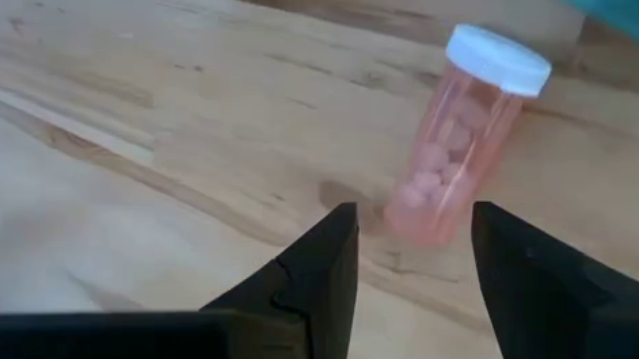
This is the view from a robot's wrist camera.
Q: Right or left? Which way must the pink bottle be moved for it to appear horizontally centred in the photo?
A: left
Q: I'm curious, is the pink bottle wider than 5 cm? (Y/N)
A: N
